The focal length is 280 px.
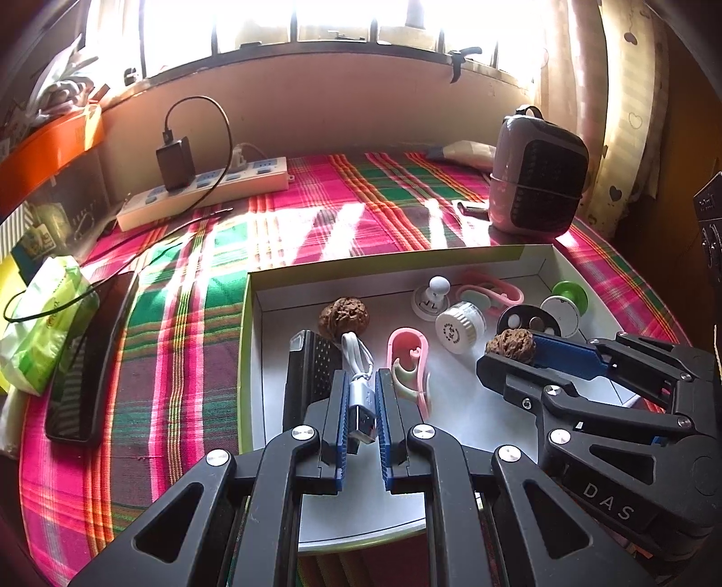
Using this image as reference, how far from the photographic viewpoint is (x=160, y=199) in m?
0.277

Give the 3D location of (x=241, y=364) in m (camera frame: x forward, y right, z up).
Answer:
(0.115, -0.053, -0.026)

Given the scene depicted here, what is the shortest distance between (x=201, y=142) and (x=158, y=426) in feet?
1.530

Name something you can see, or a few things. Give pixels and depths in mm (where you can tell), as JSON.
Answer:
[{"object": "short white cable", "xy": [356, 356]}, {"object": "pink clip", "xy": [406, 356], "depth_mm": 146}, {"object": "black textured block", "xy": [312, 361], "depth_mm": 127}, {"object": "tissue pack", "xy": [45, 325]}]

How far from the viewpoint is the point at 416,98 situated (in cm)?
41.5

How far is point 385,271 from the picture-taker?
17.9cm

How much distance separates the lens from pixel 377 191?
0.326m

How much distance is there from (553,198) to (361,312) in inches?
9.57

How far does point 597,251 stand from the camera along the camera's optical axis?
278 millimetres

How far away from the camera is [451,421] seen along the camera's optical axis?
0.135m

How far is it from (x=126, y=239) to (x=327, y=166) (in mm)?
313

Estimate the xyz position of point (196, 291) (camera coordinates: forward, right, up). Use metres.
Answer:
(0.194, -0.132, 0.012)

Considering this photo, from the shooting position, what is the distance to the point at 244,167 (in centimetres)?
32.0

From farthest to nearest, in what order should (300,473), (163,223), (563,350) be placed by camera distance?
(163,223) > (563,350) > (300,473)

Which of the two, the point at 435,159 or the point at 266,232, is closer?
the point at 266,232

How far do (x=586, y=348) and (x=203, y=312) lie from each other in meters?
0.245

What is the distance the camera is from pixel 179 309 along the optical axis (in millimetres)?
181

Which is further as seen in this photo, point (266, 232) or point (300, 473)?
point (266, 232)
